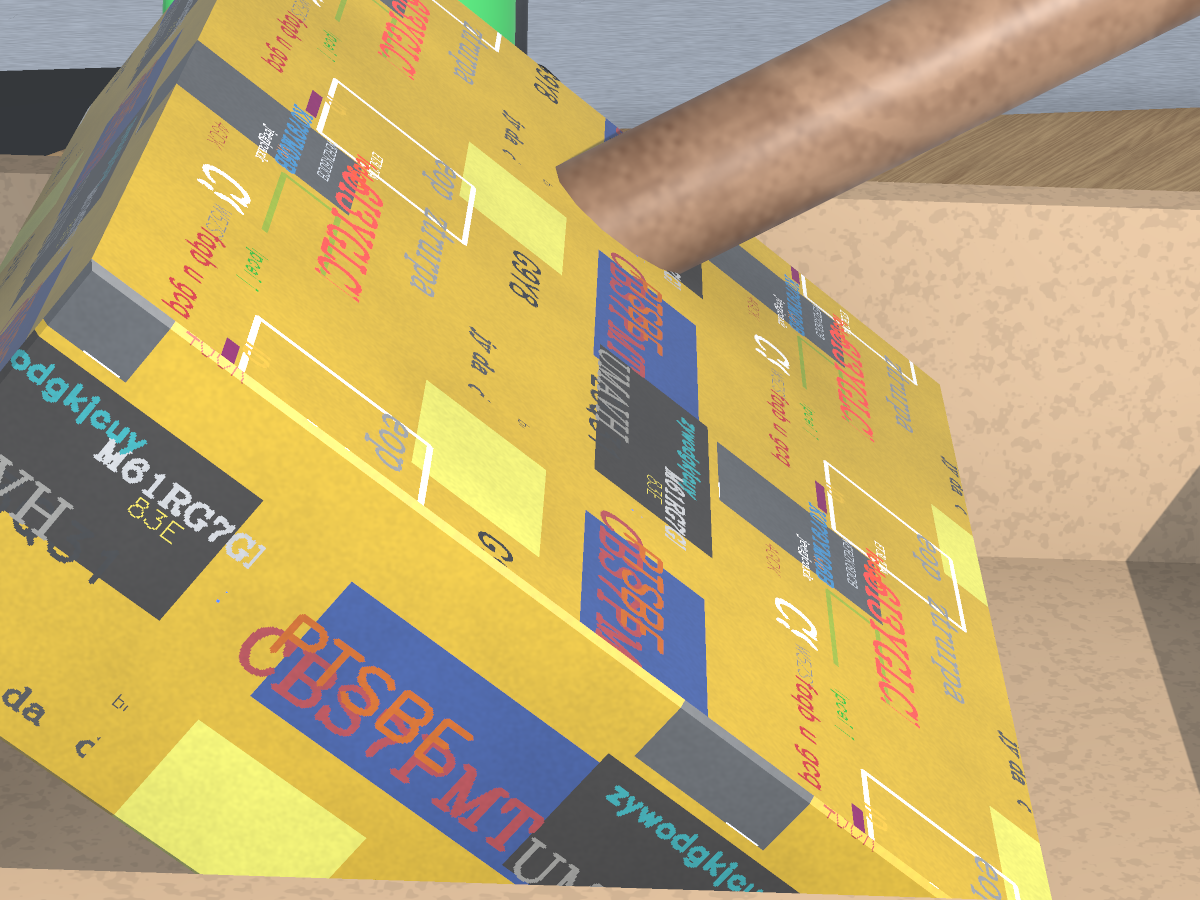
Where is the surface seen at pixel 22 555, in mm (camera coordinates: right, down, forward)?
(-67, 12, 357)

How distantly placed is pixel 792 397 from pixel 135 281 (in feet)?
0.537

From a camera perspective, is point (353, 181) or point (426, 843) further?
point (353, 181)

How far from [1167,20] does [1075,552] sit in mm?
133

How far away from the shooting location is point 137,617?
0.360 m

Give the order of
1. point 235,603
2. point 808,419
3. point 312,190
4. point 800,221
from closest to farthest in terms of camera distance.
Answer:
1. point 235,603
2. point 312,190
3. point 808,419
4. point 800,221

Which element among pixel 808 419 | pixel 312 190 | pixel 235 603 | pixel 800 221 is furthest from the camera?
pixel 800 221

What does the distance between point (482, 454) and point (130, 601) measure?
0.048 m

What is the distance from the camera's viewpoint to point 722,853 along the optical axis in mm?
372

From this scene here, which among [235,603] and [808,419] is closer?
[235,603]

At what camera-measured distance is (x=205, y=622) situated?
0.360 metres

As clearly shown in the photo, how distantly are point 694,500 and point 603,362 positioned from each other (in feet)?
0.095

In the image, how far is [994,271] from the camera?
0.571 meters

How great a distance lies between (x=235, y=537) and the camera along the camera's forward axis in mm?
356

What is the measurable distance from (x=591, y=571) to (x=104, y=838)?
0.485ft

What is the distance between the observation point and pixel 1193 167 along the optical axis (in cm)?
312.2

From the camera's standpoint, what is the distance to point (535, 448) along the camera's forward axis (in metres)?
0.393

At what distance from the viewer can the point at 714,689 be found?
1.224 ft

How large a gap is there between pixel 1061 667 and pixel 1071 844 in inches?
2.43

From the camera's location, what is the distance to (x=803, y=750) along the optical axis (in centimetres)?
37.8

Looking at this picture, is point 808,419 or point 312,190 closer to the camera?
point 312,190

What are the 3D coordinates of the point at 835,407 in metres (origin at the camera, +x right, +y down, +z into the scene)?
(0.038, -0.007, 0.500)

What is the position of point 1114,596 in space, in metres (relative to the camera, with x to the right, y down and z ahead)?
(0.097, 0.028, 0.580)
